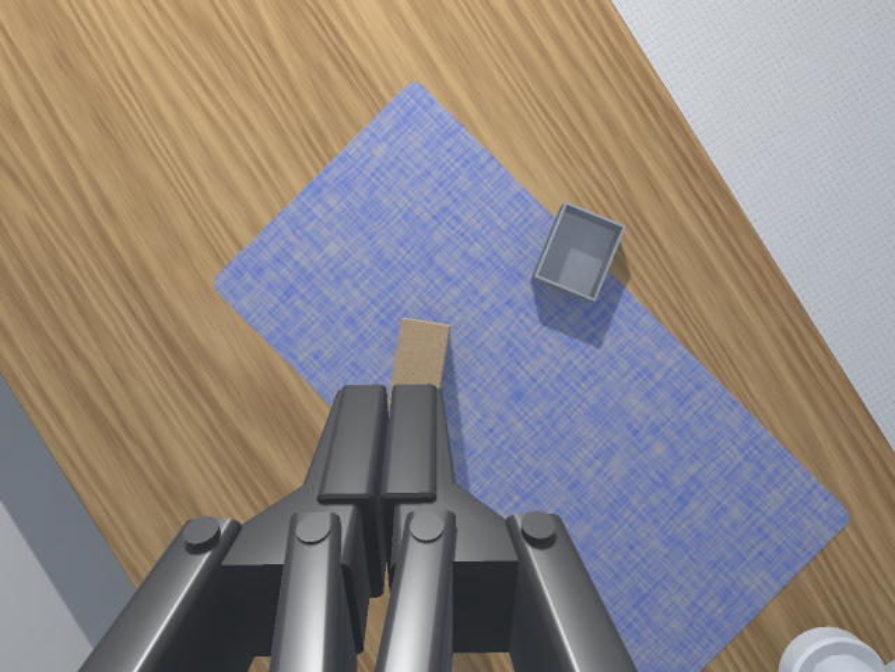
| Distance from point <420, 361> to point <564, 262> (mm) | 239 |
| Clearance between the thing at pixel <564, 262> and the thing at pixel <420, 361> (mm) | 88 |
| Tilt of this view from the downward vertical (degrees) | 0 |
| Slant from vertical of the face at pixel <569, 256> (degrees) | 90 |
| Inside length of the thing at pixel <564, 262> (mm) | 68 |
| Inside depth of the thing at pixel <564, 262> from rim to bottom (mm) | 22 |
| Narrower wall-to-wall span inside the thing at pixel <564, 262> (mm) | 53 |
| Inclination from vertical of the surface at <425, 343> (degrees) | 90 |
